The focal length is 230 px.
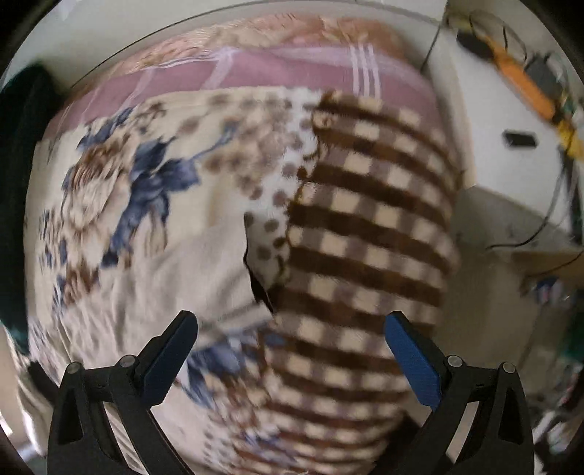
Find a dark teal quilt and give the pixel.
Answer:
(18, 145)

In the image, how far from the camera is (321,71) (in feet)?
0.715

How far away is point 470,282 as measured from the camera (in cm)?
45.9

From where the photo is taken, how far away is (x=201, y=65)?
0.228 meters

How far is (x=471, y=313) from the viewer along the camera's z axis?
0.451 metres

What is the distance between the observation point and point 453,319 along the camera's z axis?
1.527ft

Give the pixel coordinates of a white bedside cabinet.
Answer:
(511,121)

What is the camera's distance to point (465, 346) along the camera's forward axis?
1.437 feet
